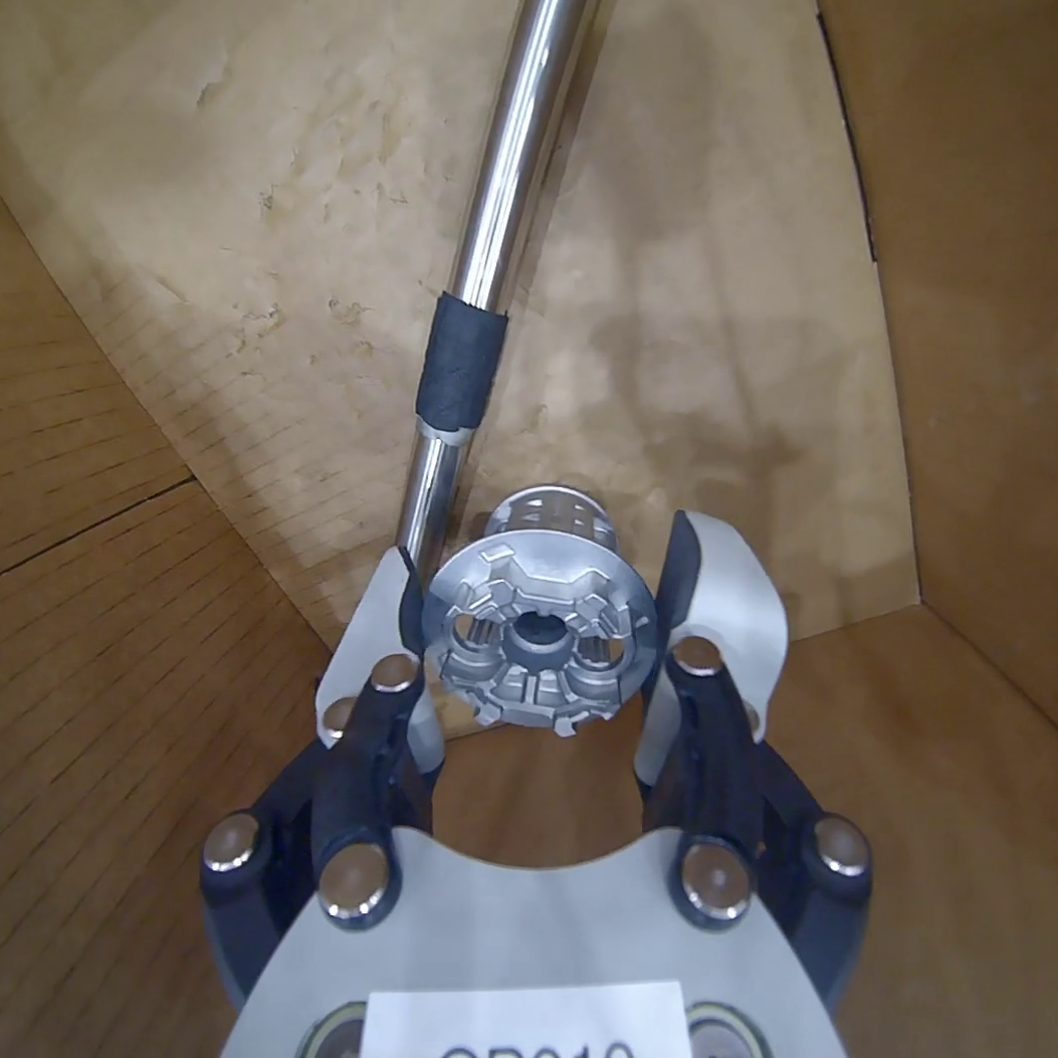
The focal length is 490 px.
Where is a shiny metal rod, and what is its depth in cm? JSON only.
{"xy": [553, 28], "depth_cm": 9.8}
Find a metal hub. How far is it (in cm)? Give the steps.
Position in the image: (539, 625)
Edge pixels: (469, 546), (628, 698)
Size in pixels = √((628 − 469)² + (698 − 546)²) = 220 px
Physical size ≈ 5.3 cm
Depth = focal length × physical size ÷ size in pixels = 490 × 5.3 ÷ 220 = 11.8 cm
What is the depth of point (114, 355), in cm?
15.2
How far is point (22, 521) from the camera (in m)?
0.118
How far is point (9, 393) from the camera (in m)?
0.123
